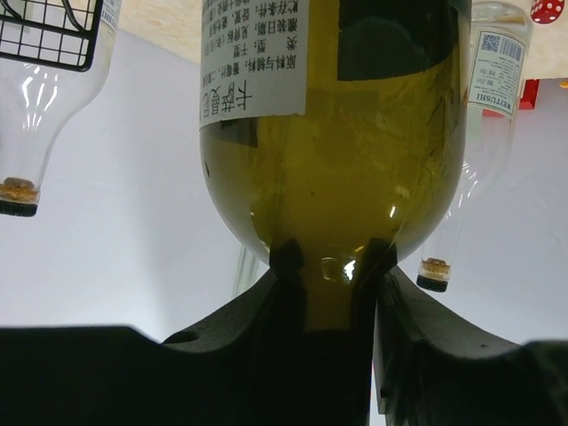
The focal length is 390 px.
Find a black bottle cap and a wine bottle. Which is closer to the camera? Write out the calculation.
Black bottle cap: pixel (6, 208), depth ≈ 29.6 cm
Wine bottle: pixel (333, 115), depth ≈ 8.9 cm
Depths: 8.9 < 29.6
Answer: wine bottle
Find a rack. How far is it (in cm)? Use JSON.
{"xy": [37, 31], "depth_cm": 22.6}
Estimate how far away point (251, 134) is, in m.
0.091
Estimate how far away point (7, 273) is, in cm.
51.4
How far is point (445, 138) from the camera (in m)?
0.100
